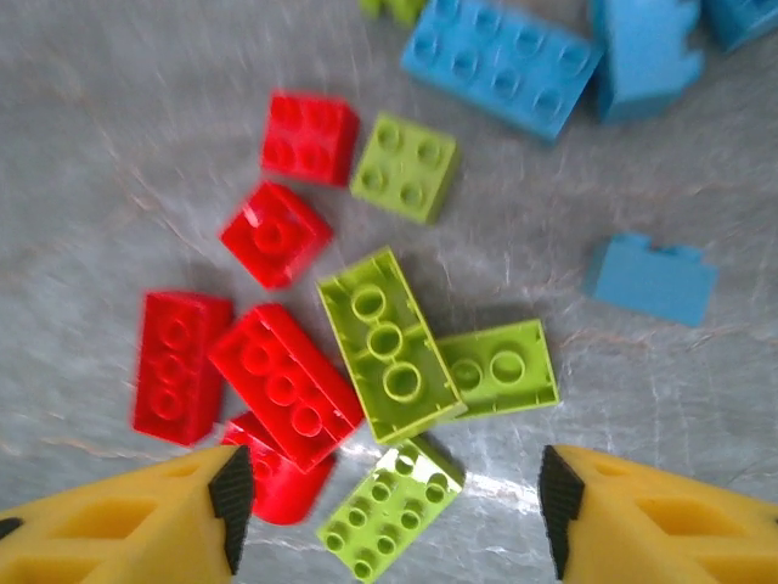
- Pretend the robot grabs the small lime green brick at <389, 493> and brings it to the lone blue brick at <649, 279>. Does the gripper carry it left or right in the frame?
- right
- Would the gripper's straight-line trajectory pass more than 50mm from the long lime green brick at <387, 344>? Write 1 for yes and 0 for no.
- 0
- In the image, to move the small lime green brick at <389, 493> to the lone blue brick at <649, 279>, is the direction down or up?
- up
